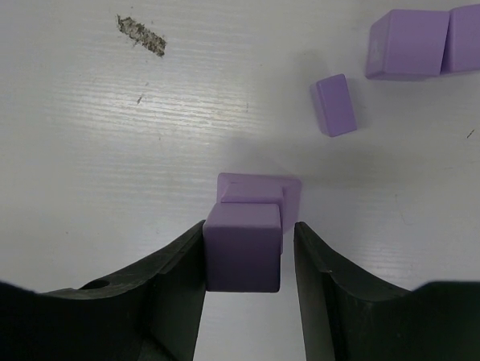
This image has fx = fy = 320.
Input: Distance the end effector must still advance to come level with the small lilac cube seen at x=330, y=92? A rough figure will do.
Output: 6cm
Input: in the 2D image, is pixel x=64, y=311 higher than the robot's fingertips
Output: no
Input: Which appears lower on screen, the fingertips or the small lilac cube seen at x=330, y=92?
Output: the fingertips
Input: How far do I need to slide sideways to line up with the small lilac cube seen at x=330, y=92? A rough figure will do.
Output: 4cm to the right
